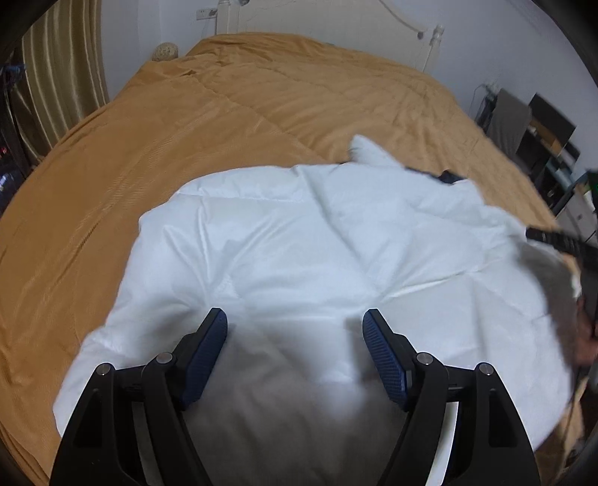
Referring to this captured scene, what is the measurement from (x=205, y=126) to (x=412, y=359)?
0.398 meters

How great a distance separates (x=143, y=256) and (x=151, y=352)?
0.058 m

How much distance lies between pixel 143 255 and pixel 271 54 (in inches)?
43.90

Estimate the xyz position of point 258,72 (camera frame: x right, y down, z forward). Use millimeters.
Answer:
(-124, -541, 584)

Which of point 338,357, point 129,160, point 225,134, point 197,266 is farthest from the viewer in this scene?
point 225,134

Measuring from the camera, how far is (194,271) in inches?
4.89

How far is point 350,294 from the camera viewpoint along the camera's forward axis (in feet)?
0.422

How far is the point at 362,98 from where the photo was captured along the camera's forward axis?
564 millimetres

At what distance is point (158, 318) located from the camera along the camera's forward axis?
0.103 meters

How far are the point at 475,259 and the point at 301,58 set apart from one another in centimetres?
108.4

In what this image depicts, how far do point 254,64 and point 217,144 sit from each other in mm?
637

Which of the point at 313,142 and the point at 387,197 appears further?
the point at 313,142

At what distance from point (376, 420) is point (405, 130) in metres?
0.580

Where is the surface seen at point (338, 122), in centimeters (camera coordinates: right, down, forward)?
(8.1, -24.2, 41.5)

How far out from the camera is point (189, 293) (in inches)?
4.62

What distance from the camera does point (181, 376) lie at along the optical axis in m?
0.061

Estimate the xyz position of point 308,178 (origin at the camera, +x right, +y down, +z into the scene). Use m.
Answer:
(0.007, -0.049, 0.171)

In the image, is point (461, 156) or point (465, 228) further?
point (461, 156)

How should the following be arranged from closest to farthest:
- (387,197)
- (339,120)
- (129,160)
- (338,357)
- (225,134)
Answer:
(338,357)
(387,197)
(129,160)
(225,134)
(339,120)

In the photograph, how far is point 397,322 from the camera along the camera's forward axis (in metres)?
0.124

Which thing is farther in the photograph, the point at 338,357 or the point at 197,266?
the point at 197,266

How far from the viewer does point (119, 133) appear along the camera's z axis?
0.292 meters

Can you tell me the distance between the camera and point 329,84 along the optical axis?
1.951 ft
